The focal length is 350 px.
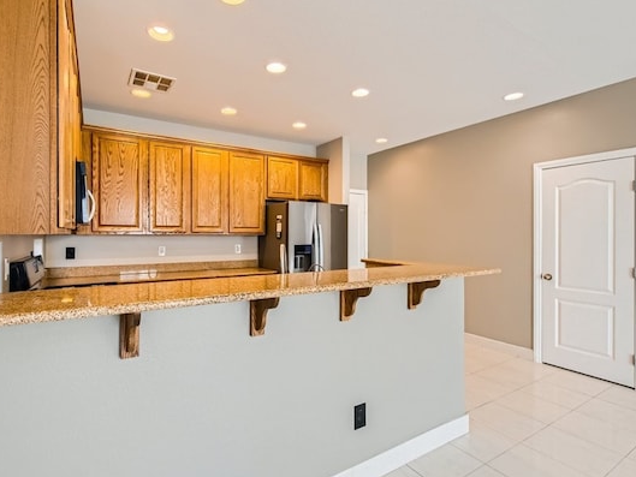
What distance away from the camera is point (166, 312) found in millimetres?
1317

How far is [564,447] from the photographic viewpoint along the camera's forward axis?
7.63 ft

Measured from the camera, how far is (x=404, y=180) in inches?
202

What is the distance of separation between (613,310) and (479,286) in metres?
1.21

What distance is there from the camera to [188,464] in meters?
1.38

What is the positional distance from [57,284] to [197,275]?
4.33 feet

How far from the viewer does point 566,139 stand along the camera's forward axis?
3578 millimetres

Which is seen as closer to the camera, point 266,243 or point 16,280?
point 16,280

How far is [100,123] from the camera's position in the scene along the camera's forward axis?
139 inches

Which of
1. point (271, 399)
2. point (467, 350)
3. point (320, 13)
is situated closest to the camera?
point (271, 399)

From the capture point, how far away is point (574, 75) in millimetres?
3046

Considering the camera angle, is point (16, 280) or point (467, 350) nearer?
point (16, 280)

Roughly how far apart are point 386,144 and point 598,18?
2.96 meters

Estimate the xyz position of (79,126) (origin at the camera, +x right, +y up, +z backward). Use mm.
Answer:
(-2014, 945, -2796)

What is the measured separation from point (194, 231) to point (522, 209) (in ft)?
11.7

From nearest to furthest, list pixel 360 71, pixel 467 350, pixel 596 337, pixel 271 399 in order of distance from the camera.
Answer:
pixel 271 399 < pixel 360 71 < pixel 596 337 < pixel 467 350

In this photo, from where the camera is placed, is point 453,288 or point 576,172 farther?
point 576,172

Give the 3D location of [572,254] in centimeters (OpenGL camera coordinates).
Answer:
(243, -15, -357)

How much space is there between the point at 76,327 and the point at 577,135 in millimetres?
4234

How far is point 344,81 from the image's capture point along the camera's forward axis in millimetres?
2992

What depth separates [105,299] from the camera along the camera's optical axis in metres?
1.03

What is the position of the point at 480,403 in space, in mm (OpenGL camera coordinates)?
(1263, -1294, -2874)

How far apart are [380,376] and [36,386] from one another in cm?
160
